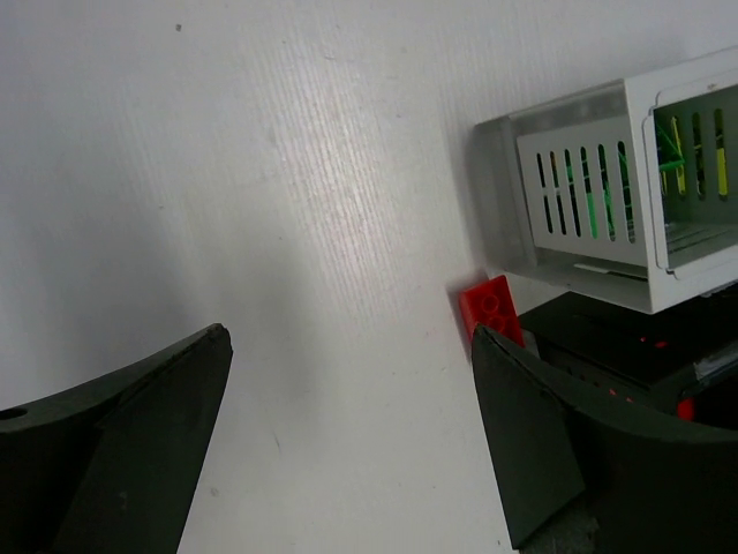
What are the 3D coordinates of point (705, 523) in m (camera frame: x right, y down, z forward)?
(0.039, 0.028, 0.052)

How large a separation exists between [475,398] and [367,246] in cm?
14.6

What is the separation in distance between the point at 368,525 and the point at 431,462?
0.068m

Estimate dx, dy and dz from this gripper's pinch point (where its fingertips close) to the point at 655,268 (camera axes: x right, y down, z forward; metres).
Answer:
(0.137, -0.024, 0.055)

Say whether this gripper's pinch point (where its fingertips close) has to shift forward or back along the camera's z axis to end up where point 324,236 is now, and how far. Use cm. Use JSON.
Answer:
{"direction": "forward", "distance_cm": 14.6}

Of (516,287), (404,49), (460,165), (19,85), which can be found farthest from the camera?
(516,287)

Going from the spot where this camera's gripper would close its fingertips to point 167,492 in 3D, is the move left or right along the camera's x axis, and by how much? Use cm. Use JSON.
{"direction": "left", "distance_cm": 4.1}

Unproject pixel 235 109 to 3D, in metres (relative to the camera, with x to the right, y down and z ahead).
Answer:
(-0.080, -0.104, 0.269)

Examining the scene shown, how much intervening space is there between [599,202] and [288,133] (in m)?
0.183

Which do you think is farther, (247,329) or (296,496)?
(296,496)

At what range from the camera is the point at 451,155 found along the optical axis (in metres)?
0.307

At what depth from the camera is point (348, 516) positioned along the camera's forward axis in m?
0.334

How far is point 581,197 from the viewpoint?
0.247 m

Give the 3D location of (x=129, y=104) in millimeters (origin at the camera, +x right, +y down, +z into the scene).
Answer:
(-137, -102, 255)

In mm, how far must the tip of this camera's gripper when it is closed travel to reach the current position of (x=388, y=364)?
178

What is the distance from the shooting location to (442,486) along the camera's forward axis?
0.350 m

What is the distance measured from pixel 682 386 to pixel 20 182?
0.366 m

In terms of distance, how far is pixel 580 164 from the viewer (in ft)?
0.784

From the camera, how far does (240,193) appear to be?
0.912ft

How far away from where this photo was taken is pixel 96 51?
0.247m

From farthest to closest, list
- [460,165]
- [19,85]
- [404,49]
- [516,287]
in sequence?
[516,287], [460,165], [404,49], [19,85]

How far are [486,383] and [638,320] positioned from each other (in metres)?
0.195

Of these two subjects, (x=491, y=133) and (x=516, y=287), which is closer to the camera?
(x=491, y=133)

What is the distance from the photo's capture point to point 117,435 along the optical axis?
0.271ft

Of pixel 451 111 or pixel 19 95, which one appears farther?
pixel 451 111

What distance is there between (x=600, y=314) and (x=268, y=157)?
23.8cm

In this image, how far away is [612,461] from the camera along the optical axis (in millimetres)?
65
